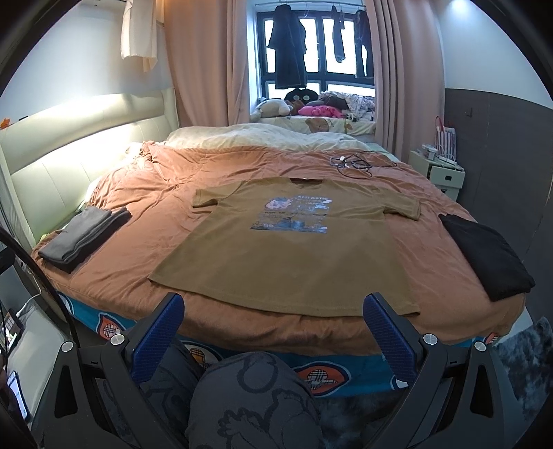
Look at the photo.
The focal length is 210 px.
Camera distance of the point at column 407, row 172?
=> About 0.940 metres from the camera.
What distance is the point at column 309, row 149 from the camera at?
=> The depth is 1.216 metres.
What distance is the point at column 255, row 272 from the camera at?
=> It's 0.403 metres away.
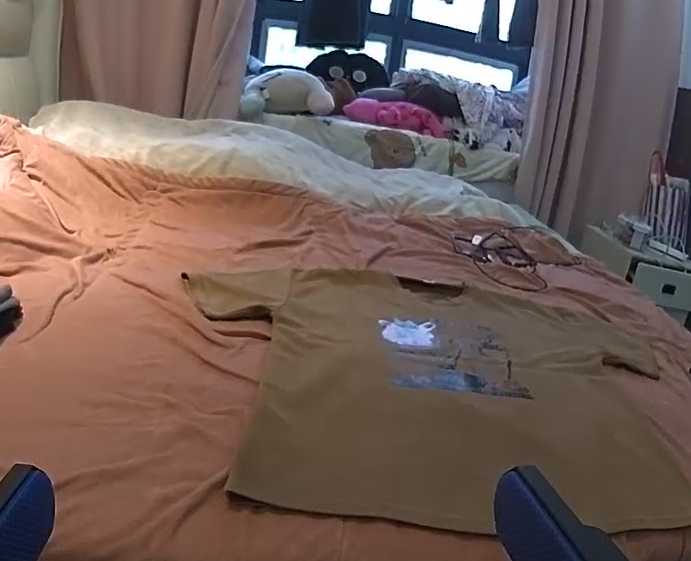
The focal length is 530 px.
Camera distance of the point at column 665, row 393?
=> About 0.630 metres from the camera.
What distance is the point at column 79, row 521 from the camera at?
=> The depth is 0.333 metres.
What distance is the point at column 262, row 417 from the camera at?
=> It's 0.501 metres away.
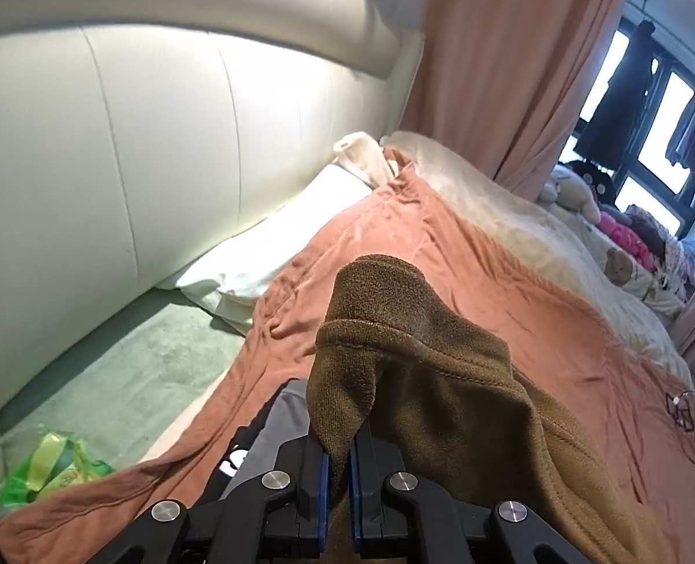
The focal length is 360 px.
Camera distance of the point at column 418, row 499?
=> About 0.067 metres from the camera.
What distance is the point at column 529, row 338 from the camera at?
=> The depth is 0.761 metres.
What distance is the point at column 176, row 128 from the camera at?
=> It's 0.354 metres away.
